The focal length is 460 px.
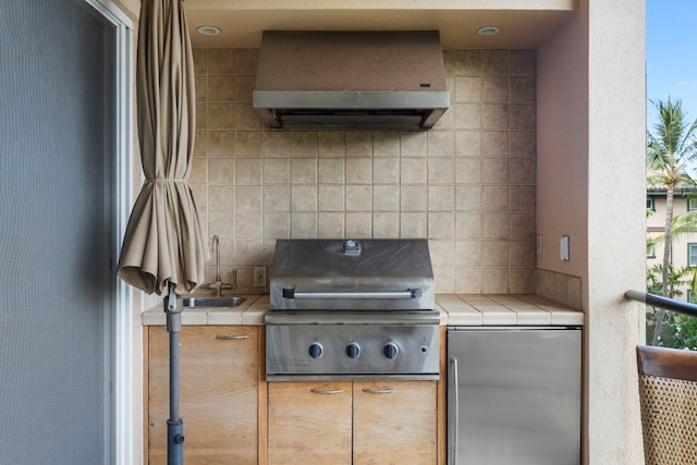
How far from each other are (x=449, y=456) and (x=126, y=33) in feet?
7.80

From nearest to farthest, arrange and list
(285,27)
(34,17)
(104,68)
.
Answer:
1. (34,17)
2. (104,68)
3. (285,27)

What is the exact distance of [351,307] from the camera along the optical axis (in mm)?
2082

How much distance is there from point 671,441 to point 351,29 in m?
2.09

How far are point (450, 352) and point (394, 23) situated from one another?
158cm

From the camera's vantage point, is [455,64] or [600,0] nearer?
[600,0]

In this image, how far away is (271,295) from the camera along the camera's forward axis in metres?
2.08

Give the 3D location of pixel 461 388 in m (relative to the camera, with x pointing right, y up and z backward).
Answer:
(0.50, -0.69, -2.03)

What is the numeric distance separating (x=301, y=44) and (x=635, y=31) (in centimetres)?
152

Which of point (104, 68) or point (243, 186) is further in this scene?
point (243, 186)

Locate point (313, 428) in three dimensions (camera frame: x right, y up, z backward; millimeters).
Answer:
(-156, -864, -2020)

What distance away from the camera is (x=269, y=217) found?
101 inches

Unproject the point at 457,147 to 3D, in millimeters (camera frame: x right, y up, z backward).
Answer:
(615, 478, -2576)

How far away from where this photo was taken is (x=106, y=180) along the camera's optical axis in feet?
6.31

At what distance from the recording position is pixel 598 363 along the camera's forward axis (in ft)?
6.61

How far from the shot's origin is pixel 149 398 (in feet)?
6.66

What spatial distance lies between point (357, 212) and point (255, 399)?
110 cm

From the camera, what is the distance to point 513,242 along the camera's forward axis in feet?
8.54

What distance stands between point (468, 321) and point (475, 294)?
0.56 meters

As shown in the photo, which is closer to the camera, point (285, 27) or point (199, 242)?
point (199, 242)

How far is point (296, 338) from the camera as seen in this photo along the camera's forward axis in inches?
79.0

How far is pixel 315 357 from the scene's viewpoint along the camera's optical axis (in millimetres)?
1994

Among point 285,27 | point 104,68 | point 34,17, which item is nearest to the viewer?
point 34,17
